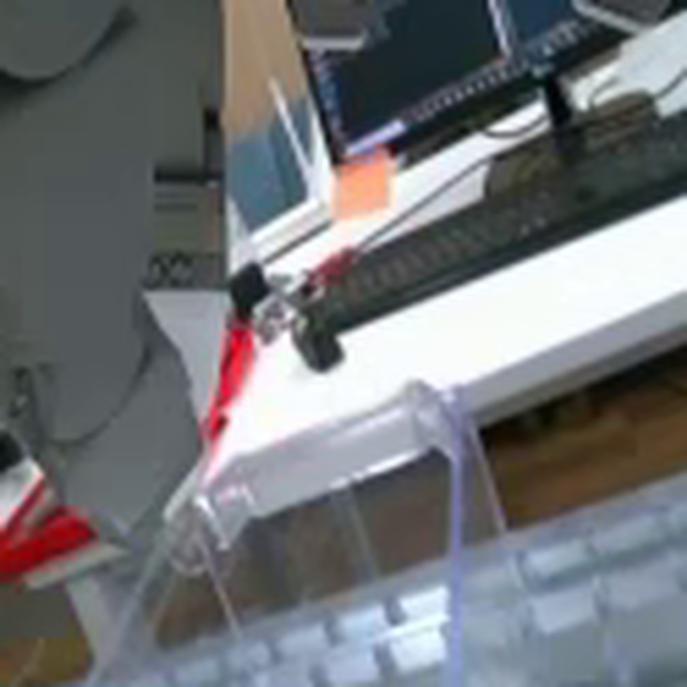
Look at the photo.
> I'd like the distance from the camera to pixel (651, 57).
about 40.2 inches
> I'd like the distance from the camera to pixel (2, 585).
about 30.6 inches
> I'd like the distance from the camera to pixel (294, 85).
about 102.5 inches
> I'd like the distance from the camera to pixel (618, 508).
about 10.7 inches
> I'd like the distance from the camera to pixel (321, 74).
about 36.6 inches
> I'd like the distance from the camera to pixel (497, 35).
about 33.7 inches
